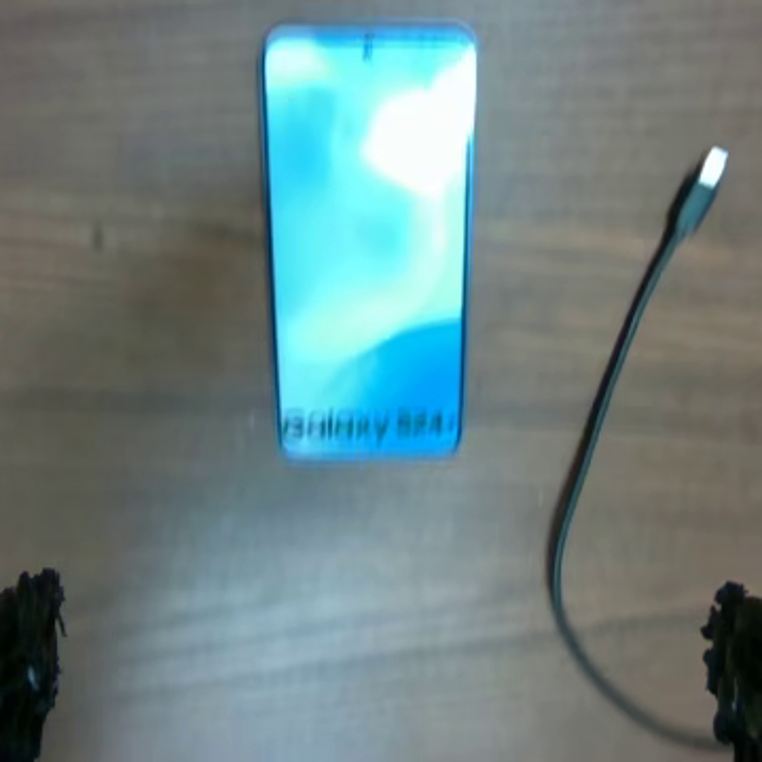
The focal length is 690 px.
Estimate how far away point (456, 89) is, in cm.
24.3
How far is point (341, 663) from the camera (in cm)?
32.0
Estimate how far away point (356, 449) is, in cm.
28.0
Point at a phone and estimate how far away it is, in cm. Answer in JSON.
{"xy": [369, 85], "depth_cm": 24.0}
